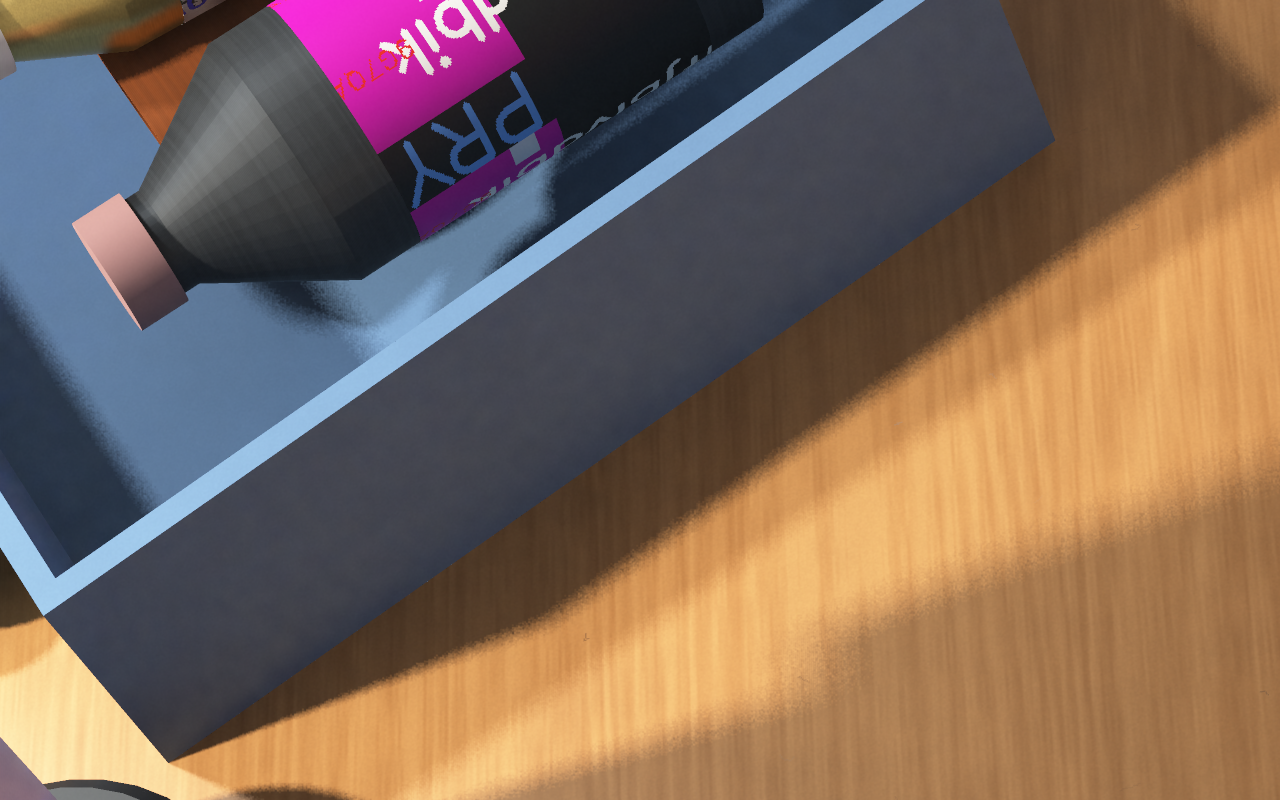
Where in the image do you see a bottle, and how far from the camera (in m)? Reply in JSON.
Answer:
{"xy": [376, 130], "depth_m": 1.073}

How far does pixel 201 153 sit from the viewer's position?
1081 mm

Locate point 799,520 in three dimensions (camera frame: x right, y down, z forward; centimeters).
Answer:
(3.7, 2.8, 109.6)

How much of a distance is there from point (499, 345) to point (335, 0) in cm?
8.9

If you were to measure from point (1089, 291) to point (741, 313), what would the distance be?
0.082m

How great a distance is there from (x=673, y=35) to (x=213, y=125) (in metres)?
0.109

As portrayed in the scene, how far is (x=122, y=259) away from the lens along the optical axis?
108.3 centimetres

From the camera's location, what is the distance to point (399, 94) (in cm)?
107.3

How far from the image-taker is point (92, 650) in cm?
107.0

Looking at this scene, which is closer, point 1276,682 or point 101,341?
point 1276,682

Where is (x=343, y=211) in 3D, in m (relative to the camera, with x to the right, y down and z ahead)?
(-0.068, -0.043, 1.076)

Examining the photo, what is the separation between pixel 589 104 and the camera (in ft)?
3.589

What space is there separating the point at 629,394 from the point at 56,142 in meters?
0.197

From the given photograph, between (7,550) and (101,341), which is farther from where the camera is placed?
(101,341)

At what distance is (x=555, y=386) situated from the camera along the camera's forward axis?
1.093 m

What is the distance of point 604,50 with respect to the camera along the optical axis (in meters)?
1.086

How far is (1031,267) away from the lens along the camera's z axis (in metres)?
1.113
